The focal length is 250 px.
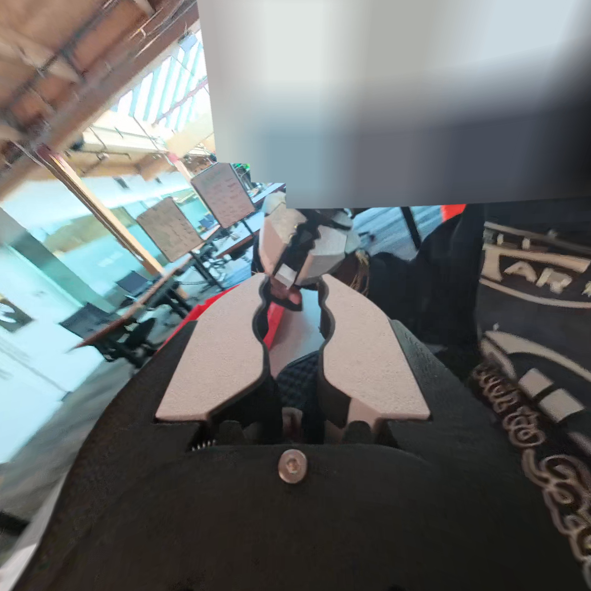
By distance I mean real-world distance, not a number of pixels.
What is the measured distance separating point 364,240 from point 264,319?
8.624 ft

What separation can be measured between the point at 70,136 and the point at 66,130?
3.19 inches

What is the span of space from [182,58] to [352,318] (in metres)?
6.36

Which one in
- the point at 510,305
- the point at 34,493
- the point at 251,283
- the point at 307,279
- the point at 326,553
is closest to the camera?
the point at 326,553

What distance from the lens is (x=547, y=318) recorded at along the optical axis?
199 millimetres

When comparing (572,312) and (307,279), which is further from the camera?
(572,312)

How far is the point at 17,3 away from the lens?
2357 mm

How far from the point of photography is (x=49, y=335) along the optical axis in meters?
4.31

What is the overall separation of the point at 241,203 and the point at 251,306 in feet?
5.09

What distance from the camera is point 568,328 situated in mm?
183

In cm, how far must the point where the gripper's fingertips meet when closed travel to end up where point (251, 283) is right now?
3.4

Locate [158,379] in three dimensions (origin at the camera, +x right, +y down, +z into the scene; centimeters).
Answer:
(-4.0, 2.4, 7.2)

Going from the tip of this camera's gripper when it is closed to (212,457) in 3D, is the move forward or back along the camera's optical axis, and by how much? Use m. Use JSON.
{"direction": "back", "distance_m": 0.093}

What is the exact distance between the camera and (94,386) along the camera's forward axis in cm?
367.0

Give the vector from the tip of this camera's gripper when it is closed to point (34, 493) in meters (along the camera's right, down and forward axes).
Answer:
(-2.285, 1.744, 2.024)

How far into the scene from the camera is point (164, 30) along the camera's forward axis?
304.9 cm

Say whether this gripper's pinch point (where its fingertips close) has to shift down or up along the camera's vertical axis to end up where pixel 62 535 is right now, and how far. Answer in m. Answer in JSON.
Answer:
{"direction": "down", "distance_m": 0.052}

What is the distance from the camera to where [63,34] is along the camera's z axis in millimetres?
2862

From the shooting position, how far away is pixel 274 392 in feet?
1.30

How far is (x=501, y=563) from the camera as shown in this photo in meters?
0.04

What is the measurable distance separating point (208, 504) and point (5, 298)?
615.5cm

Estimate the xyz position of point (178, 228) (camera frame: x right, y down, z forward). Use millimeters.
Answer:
(-719, -412, 1518)

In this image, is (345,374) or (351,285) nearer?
(345,374)

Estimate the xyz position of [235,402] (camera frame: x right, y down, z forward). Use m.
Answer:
(-0.016, 0.028, 0.065)

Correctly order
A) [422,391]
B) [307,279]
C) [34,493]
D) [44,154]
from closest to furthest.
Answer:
1. [422,391]
2. [307,279]
3. [34,493]
4. [44,154]

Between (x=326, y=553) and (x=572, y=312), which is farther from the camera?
(x=572, y=312)

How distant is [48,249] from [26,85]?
281.5cm
